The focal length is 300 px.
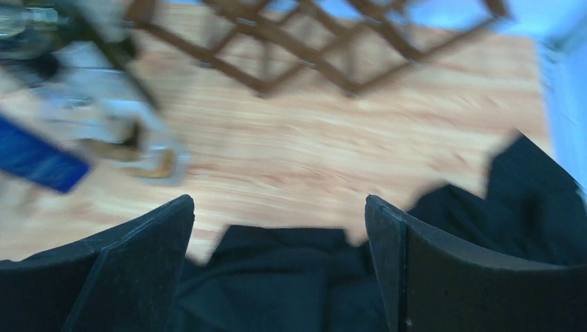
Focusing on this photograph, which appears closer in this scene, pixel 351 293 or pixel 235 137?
pixel 351 293

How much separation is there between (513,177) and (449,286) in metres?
0.46

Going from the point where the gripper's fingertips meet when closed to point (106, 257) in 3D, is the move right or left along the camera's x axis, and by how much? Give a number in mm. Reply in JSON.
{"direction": "left", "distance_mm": 43}

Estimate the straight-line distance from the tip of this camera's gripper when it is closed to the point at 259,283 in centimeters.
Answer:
20.0

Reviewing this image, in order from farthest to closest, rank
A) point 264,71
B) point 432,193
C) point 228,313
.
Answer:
1. point 264,71
2. point 432,193
3. point 228,313

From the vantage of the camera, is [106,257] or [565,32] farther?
[565,32]

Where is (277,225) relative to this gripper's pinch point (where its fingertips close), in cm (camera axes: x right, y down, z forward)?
(-1.2, 6.8, 27.2)

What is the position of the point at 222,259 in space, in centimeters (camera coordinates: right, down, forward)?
(-8.6, 12.1, 37.5)

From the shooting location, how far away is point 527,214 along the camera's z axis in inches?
15.76

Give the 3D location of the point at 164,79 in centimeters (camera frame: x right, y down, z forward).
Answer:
(-22.4, -15.1, 52.4)

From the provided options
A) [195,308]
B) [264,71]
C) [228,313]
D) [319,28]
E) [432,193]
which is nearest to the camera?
[228,313]

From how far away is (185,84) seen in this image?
51.8cm

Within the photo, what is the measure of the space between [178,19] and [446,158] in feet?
1.79

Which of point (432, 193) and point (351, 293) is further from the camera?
point (432, 193)

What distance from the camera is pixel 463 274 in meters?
0.07

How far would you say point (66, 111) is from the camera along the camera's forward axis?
0.27 metres

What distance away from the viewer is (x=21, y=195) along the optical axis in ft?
1.48

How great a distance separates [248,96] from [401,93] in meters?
0.26

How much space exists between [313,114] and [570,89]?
18.20 inches

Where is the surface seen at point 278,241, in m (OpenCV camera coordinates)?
(-0.015, 0.098, 0.377)

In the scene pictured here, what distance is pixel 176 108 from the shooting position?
0.50 meters

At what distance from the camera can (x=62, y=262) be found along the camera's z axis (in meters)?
0.07

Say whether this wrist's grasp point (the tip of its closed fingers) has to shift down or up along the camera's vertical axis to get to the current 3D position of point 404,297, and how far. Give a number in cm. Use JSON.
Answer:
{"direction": "down", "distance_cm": 2.5}

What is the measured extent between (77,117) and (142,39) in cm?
35.0

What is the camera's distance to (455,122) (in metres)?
0.47

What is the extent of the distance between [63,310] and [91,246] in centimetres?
2.1

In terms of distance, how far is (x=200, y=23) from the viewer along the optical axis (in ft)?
1.87
